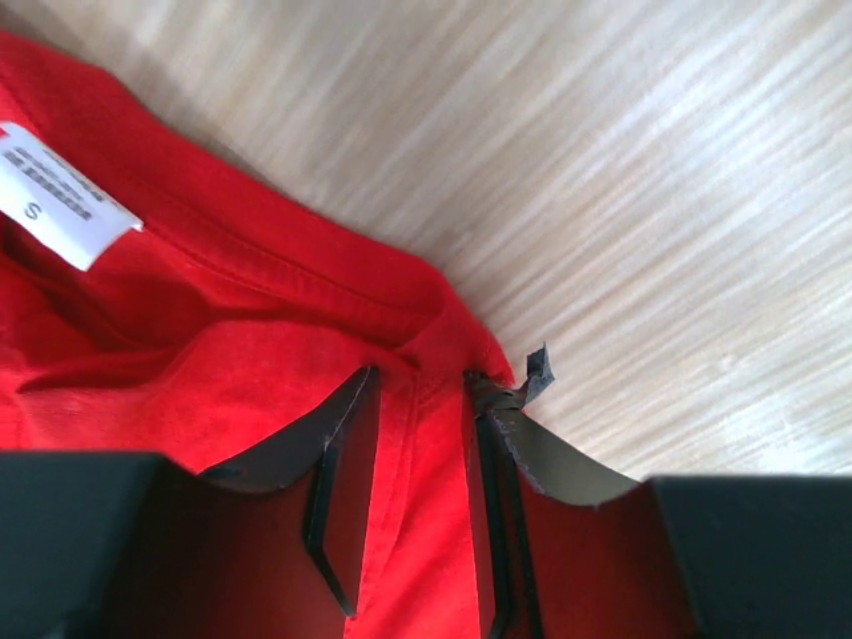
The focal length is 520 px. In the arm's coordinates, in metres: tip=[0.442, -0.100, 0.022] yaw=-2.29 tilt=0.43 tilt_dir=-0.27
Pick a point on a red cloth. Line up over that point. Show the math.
Red cloth: pixel (220, 320)
Going straight down, the gripper lands at: (418, 381)
Gap right in the picture ≈ -0.057 m
Gap up in the picture ≈ 0.015 m
Picture right, in the arm's axes = (cos(yaw), sin(yaw)) = (cos(-2.29), sin(-2.29)) = (-0.659, -0.752)
Picture up, in the arm's axes = (-sin(yaw), cos(yaw)) = (0.752, -0.659)
Move = gap right × picture right + gap up × picture up = -0.057 × (-0.659, -0.752) + 0.015 × (0.752, -0.659) = (0.049, 0.033) m
Target = tip + move = (0.442, -0.100) + (0.049, 0.033) = (0.491, -0.067) m
Length of the move = √(0.049² + 0.033²) = 0.059 m
Already lined up (within 0.02 m)? 0.059 ≥ 0.02, so no
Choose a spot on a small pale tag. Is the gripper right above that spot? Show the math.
Small pale tag: pixel (45, 193)
Going straight down, the gripper lands at: (418, 381)
Gap right in the picture ≈ -0.062 m
Gap up in the picture ≈ 0.060 m
Picture right, in the arm's axes = (cos(yaw), sin(yaw)) = (cos(-2.29), sin(-2.29)) = (-0.659, -0.752)
Picture up, in the arm's axes = (-sin(yaw), cos(yaw)) = (0.752, -0.659)
Move = gap right × picture right + gap up × picture up = -0.062 × (-0.659, -0.752) + 0.060 × (0.752, -0.659) = (0.086, 0.007) m
Target = tip + move = (0.442, -0.100) + (0.086, 0.007) = (0.528, -0.093) m
Length of the move = √(0.086² + 0.007²) = 0.086 m
Lined up (within 0.02 m)? 0.086 ≥ 0.02, so no
